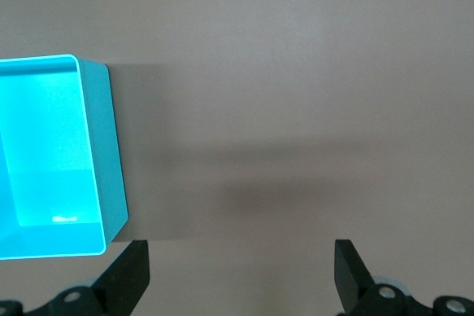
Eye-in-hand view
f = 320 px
Work out how far left or right the bin near x=104, y=147 is from the claw. Tell me briefly. Answer: Around 25 cm to the left.
How far forward along the gripper's axis does the bin near x=104, y=147 sit relative to the gripper's fingertips? Answer in a sentence. Answer: I'd say 36 cm.
